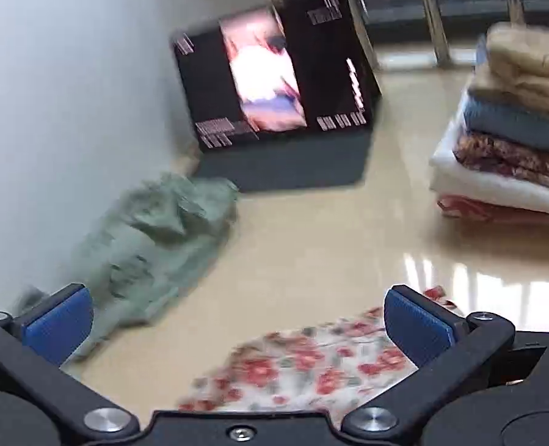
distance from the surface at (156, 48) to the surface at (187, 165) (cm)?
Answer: roughly 20.1 centimetres
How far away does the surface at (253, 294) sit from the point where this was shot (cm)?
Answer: Roughly 46.2 centimetres from the viewpoint.
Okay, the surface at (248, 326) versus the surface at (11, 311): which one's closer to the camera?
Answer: Should be the surface at (248, 326).
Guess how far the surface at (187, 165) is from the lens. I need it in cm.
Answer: The camera is 69.7 centimetres from the surface at (187, 165).
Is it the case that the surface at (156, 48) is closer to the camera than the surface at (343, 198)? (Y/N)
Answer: N
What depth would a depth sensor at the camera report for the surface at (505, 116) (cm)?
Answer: It's 34.3 centimetres away.
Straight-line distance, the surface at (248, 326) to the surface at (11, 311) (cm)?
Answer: Just about 35.8 centimetres.
